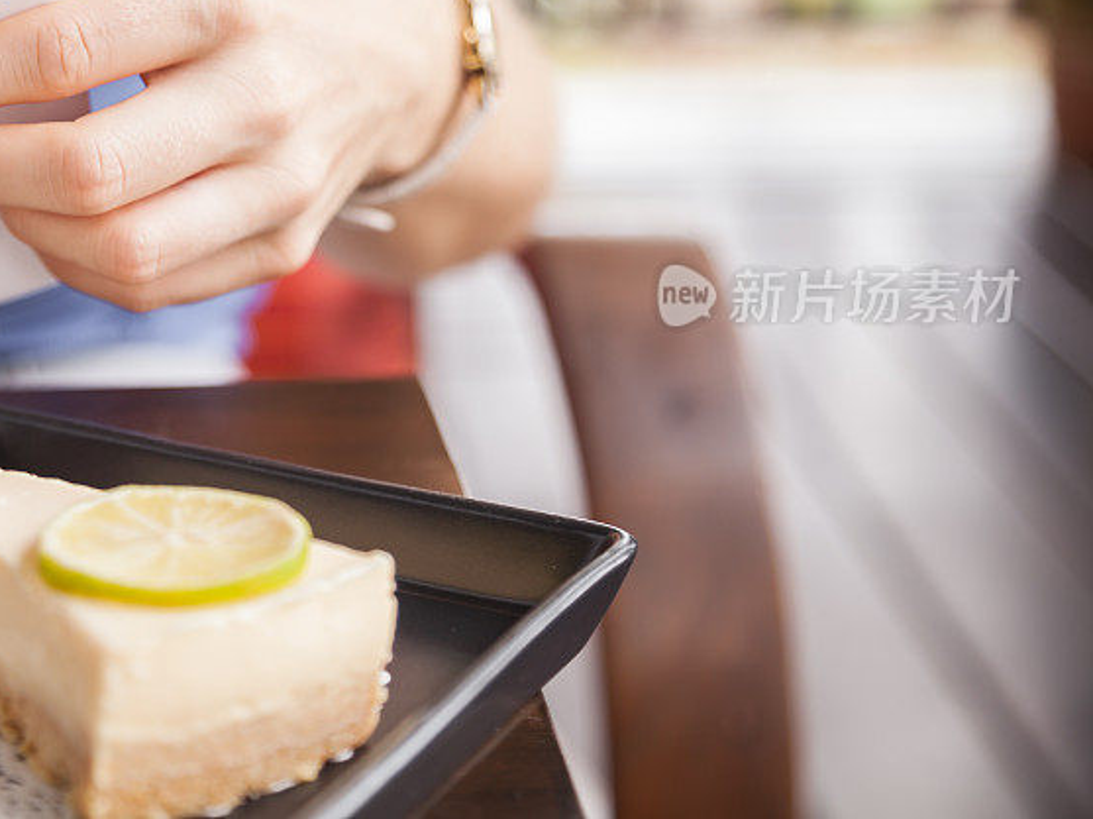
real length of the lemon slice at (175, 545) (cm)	5.5
